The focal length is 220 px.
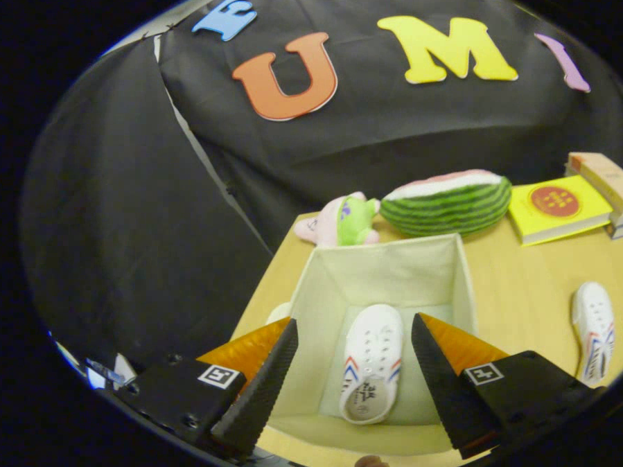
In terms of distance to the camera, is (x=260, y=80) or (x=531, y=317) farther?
(x=260, y=80)

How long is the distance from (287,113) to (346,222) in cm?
43.3

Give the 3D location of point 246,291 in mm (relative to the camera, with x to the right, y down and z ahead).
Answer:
(-280, 272, 878)

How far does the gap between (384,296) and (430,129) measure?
508 mm

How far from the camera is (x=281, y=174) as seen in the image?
709 millimetres

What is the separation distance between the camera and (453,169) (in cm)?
52.5

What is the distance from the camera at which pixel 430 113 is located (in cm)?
44.9

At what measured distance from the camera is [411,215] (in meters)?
0.386

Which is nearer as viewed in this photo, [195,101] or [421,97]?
[421,97]

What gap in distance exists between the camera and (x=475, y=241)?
0.382 meters

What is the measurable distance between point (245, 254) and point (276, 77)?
2.469 ft

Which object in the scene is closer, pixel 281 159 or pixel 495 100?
pixel 495 100

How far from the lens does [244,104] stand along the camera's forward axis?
1.896 ft

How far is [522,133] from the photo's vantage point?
355mm

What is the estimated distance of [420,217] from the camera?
37.4 centimetres

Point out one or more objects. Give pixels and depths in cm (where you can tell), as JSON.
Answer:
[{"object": "round wooden table", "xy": [526, 278], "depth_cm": 24.7}, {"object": "yellow book", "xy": [554, 207]}, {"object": "watermelon-slice plush", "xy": [446, 203], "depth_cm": 33.2}, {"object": "cream fabric storage box", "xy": [387, 267], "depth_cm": 29.1}]

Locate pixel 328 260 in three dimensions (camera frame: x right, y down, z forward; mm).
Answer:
(24, 46, 327)

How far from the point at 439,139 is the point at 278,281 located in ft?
2.018
